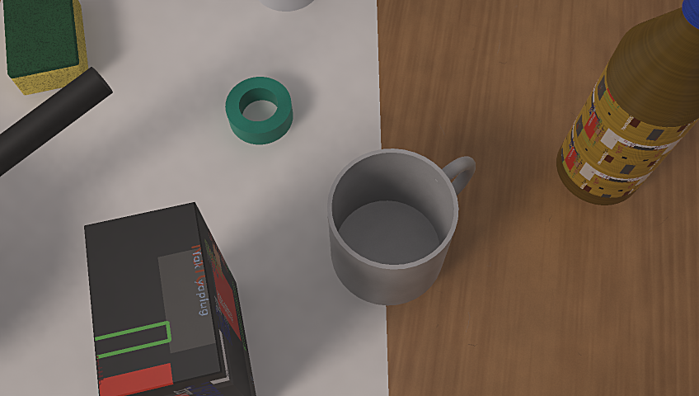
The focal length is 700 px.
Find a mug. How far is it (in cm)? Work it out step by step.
Location: (393, 223)
Endpoints: (363, 299), (412, 152)
Apparent span = sqrt((412 - 363)^2 + (299 - 152)^2) = 155 px
Physical span ≈ 11.5 cm
Depth = focal length * physical span / apparent span = 700 * 11.5 / 155 = 51.9 cm
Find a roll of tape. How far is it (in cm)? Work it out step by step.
Location: (253, 94)
Endpoints: (252, 77), (266, 143)
Apparent span = sqrt((266 - 252)^2 + (143 - 77)^2) = 67 px
Physical span ≈ 5.8 cm
Depth = focal length * physical span / apparent span = 700 * 5.8 / 67 = 60.6 cm
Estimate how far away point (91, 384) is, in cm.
50.5
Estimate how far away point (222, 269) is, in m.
0.46
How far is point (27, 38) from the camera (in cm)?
59.0
